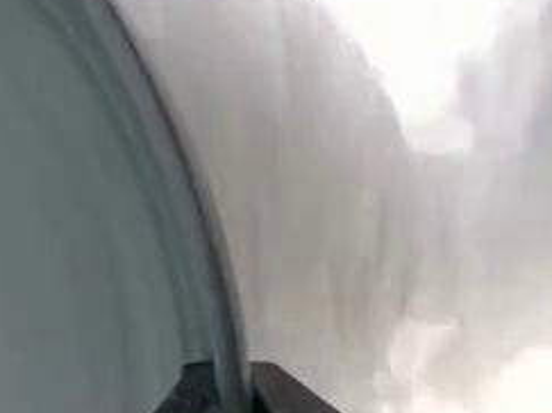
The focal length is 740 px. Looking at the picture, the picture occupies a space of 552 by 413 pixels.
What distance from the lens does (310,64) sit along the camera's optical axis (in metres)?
0.177

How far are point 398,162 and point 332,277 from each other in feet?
0.103

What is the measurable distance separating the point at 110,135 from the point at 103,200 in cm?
1.2

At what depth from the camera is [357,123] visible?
0.174 meters

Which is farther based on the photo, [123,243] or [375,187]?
[375,187]

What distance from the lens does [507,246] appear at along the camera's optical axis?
0.165 m

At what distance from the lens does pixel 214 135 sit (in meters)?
0.186

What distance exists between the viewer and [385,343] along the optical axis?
0.577 feet

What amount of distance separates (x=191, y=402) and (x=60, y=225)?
6.1cm

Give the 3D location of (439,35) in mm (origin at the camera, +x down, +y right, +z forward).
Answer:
(-36, 34, 167)

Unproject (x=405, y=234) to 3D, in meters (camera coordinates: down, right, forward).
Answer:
(0.007, 0.029, 0.172)

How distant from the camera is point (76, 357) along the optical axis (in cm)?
13.5

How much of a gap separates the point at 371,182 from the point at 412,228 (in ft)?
0.045

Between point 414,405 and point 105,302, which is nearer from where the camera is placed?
point 105,302

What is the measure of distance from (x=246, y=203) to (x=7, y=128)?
0.224ft

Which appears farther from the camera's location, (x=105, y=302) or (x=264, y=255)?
(x=264, y=255)

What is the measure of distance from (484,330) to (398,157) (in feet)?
0.140

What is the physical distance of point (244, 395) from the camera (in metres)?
0.090

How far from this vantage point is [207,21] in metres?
0.183

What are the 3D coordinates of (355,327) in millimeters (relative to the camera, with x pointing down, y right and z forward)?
(29, 18, 178)

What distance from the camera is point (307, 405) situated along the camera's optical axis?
8.6 cm
